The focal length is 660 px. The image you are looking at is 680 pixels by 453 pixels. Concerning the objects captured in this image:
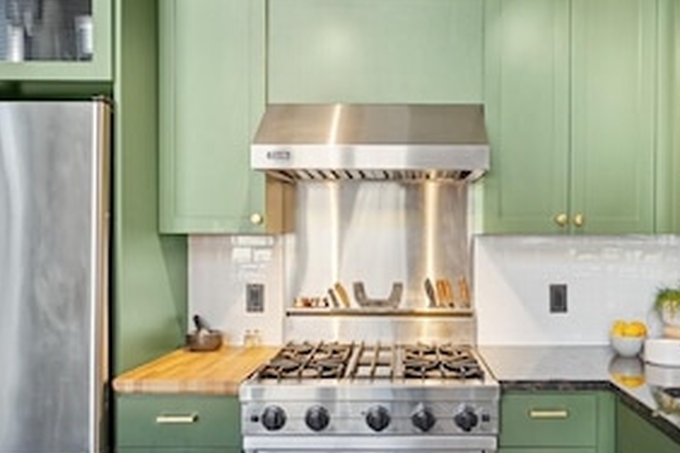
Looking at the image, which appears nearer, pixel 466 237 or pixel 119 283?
pixel 119 283

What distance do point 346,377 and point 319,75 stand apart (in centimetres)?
120

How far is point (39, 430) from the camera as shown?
2.21 metres

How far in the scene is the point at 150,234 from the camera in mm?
2624

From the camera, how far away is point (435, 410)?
2144mm

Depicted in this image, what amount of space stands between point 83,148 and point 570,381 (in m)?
1.77

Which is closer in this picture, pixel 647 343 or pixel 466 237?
pixel 647 343

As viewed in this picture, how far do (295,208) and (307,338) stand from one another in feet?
1.87

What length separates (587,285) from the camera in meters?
2.80

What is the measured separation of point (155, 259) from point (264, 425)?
0.84 metres

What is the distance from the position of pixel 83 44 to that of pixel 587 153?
6.25 ft

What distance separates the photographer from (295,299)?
115 inches

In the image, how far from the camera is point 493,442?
2.12m

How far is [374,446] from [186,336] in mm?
1092

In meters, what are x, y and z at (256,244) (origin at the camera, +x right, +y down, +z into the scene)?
(-0.35, 0.08, 2.96)

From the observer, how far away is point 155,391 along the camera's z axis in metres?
2.26

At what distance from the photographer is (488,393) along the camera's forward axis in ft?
6.97

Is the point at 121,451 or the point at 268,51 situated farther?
the point at 268,51

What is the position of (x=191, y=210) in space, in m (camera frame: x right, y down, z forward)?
(-0.57, -0.06, 2.70)

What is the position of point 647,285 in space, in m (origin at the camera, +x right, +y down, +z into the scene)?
(1.35, 0.26, 2.77)

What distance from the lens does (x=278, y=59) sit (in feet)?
8.88
